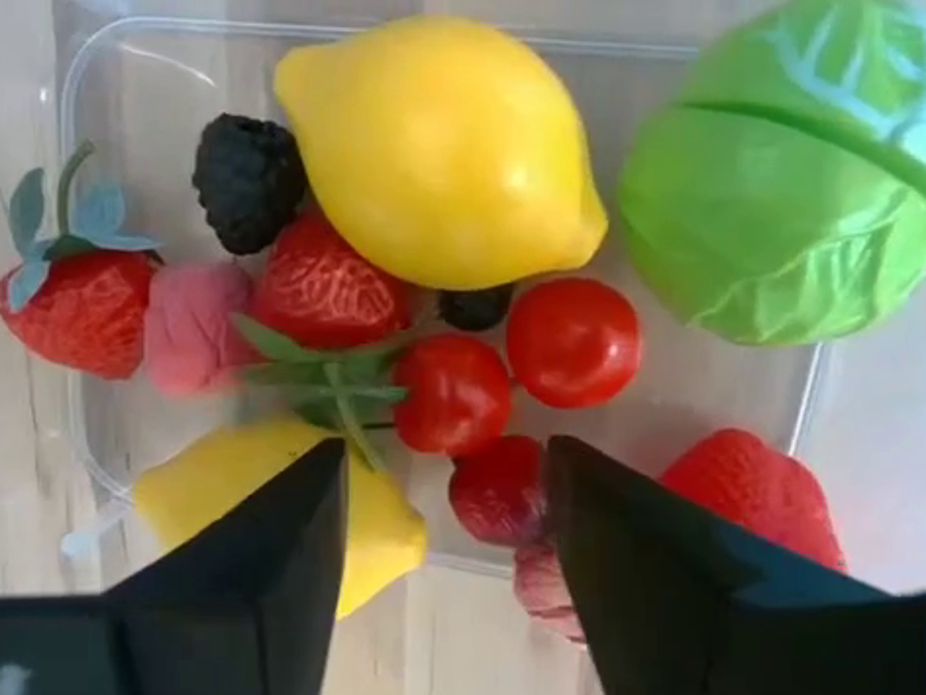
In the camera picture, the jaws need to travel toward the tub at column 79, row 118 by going up.
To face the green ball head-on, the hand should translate 48 mm to the right and 48 mm up.
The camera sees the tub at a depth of 149 mm.
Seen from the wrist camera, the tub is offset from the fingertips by 84 mm to the left.
